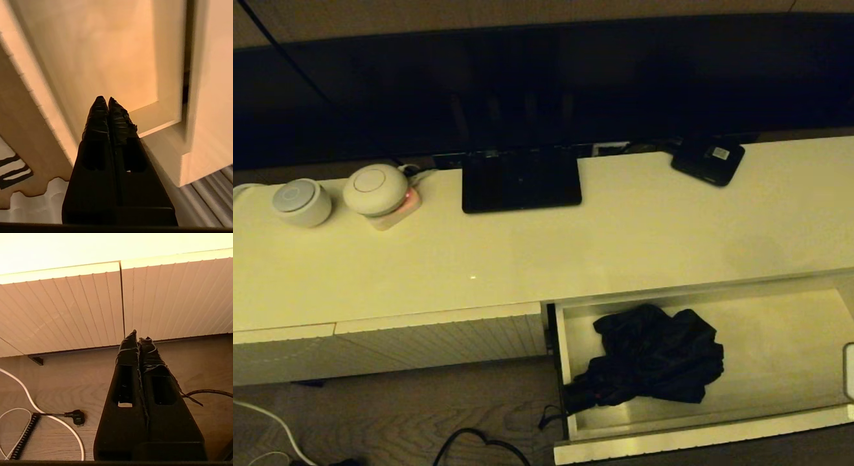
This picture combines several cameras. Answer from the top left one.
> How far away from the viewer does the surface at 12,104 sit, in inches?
25.0
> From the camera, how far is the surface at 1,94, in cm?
59.7
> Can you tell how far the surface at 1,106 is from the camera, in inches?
24.4
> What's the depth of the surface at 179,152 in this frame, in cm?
39.3
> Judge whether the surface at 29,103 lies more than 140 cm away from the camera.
No
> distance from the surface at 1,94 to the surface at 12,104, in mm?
53
